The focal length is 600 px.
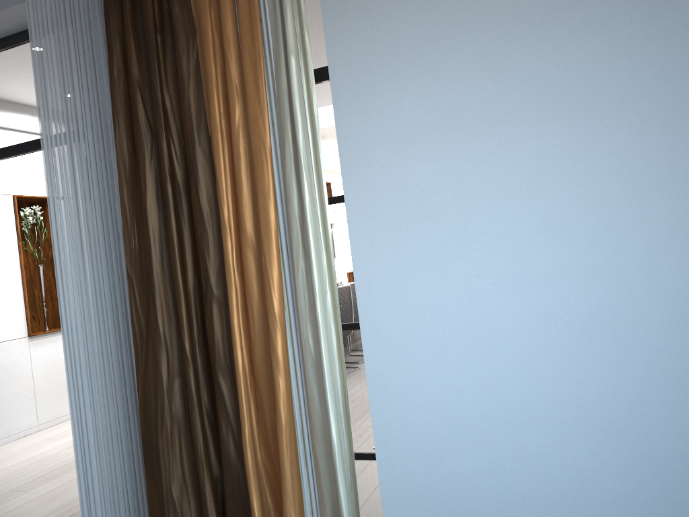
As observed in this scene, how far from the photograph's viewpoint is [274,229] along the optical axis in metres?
2.14

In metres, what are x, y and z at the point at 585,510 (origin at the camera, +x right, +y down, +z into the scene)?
(0.76, 0.85, 1.89)

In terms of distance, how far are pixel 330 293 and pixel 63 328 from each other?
1283 millimetres

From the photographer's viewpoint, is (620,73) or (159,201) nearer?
(620,73)

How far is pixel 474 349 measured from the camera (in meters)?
2.00

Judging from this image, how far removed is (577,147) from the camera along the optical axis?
187 centimetres

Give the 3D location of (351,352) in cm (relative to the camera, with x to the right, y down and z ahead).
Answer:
(3, 44, 240)

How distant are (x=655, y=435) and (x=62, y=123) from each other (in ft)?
8.39

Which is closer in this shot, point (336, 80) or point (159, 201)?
point (336, 80)

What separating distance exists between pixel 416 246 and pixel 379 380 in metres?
0.50

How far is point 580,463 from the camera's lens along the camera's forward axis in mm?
1889

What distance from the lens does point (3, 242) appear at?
587 centimetres

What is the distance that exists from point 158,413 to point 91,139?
1178 mm

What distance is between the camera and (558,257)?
189 centimetres

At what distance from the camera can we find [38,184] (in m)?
6.34

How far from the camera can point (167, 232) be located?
2.25m

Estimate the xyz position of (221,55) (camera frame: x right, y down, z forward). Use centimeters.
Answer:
(-47, -71, 226)

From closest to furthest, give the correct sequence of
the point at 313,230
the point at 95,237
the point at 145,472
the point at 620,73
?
the point at 620,73 < the point at 313,230 < the point at 145,472 < the point at 95,237

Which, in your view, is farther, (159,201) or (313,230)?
(159,201)

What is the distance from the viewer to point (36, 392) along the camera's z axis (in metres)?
6.01

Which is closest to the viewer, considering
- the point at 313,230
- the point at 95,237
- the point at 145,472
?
the point at 313,230

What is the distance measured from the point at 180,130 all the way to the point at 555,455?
1.78 metres

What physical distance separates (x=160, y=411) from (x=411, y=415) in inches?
36.9
